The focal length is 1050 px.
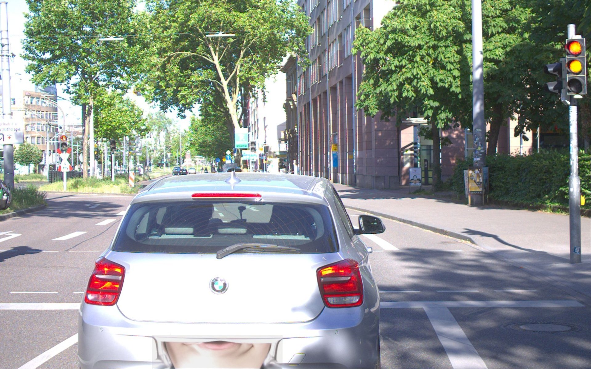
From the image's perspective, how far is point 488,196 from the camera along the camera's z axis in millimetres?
34097

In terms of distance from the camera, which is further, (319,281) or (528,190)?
(528,190)

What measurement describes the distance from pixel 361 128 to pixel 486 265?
5603 cm

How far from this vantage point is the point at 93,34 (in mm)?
62649

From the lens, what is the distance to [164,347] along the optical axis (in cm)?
606

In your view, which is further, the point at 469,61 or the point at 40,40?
the point at 40,40

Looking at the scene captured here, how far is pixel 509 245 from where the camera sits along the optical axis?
19374 millimetres

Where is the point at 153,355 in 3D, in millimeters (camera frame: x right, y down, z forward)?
(-743, 917, 5585)

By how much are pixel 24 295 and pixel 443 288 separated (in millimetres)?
4987

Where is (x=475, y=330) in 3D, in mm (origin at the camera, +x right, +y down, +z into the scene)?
(1648, 1345, 9557)

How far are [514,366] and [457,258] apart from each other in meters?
9.33

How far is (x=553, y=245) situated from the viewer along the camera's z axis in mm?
18841

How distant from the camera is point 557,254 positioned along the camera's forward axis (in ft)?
56.9

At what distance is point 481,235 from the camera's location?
69.0ft

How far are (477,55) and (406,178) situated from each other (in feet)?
73.5

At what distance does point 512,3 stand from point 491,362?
29966 millimetres

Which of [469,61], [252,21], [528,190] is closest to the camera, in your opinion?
[528,190]

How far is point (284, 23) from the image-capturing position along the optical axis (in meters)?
77.6

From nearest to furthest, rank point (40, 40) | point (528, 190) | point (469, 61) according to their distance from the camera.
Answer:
point (528, 190)
point (469, 61)
point (40, 40)

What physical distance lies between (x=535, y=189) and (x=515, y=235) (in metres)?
10.9

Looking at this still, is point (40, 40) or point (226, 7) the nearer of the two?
point (40, 40)

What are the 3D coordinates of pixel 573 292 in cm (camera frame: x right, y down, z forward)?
(335, 132, 1261)

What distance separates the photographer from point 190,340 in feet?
18.2
